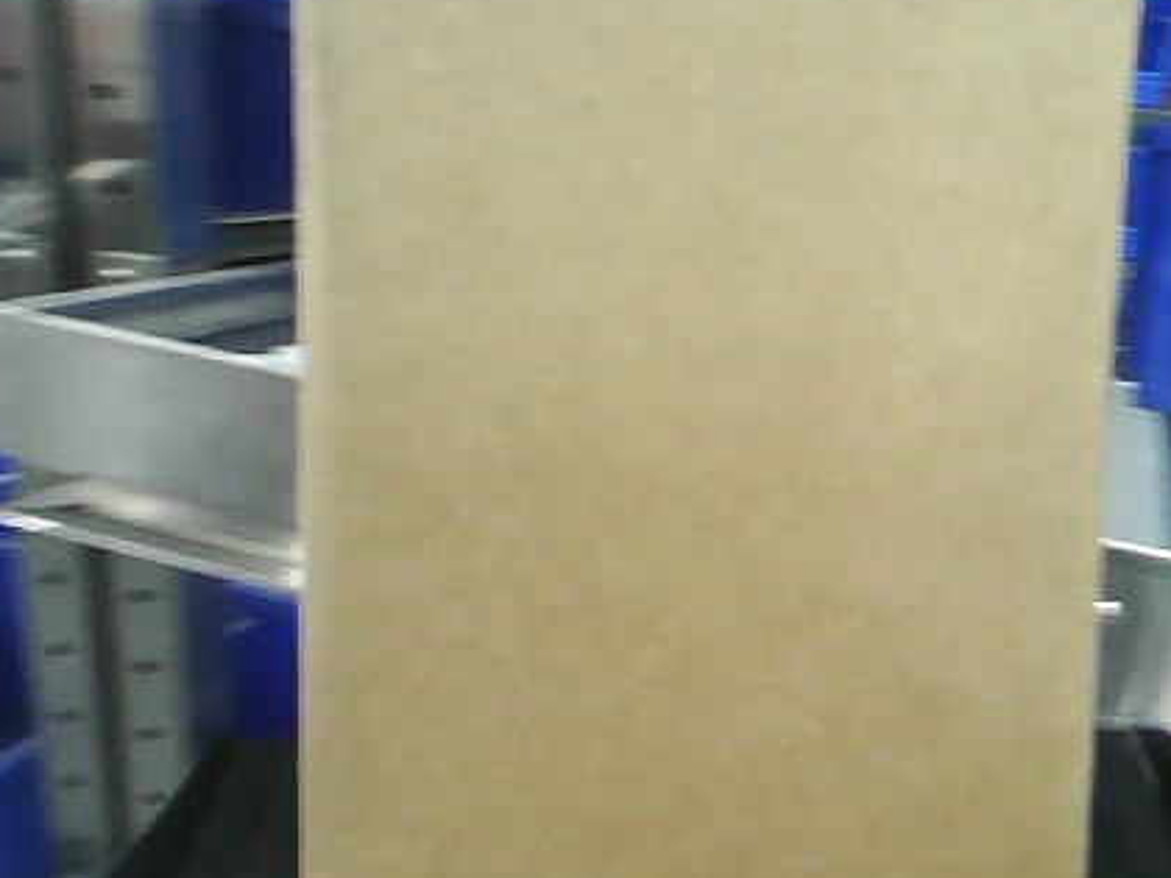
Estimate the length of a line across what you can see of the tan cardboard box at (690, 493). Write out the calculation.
Real span ≈ 5.0 cm
Opposite edges: (302, 493), (1099, 493)
Span in pixels = 1099 - 302 = 797 px
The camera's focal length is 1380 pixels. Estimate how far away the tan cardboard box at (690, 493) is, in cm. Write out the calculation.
Distance = focal length · real span / span in pixels = 1380 · 5.0 / 797 = 8.7 cm
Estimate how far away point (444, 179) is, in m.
0.083
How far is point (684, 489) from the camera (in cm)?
8.6
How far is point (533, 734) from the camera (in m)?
0.087
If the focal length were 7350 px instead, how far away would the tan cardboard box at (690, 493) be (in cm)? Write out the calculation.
Distance = focal length · real span / span in pixels = 7350 · 5.0 / 797 = 46.1 cm
